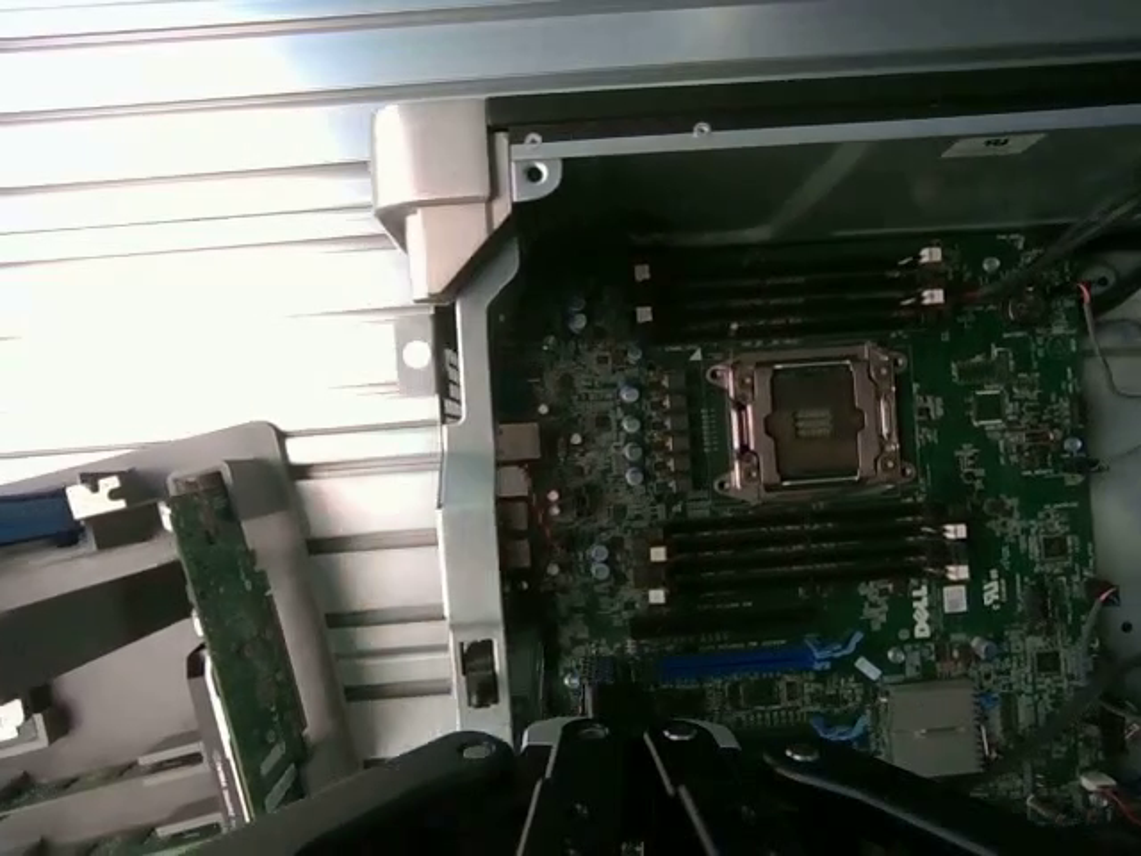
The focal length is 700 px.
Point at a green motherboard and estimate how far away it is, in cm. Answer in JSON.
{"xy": [794, 468], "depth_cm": 35.2}
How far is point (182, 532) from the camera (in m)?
0.29
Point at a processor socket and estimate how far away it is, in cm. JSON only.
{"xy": [813, 428], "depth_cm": 35.2}
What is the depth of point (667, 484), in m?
0.35
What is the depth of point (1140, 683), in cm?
35.6
